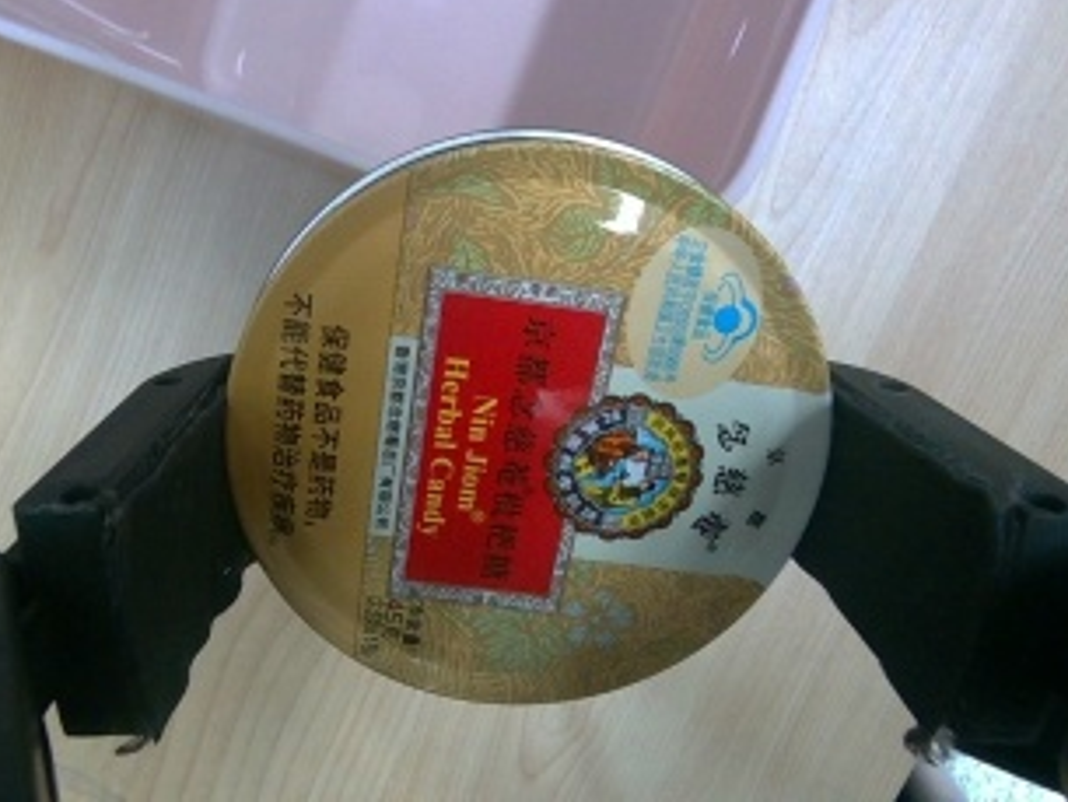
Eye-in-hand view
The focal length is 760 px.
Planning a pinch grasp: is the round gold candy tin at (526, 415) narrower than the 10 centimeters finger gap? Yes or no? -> Yes.
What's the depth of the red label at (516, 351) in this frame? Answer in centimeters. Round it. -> 8
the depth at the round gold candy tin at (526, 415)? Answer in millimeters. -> 84
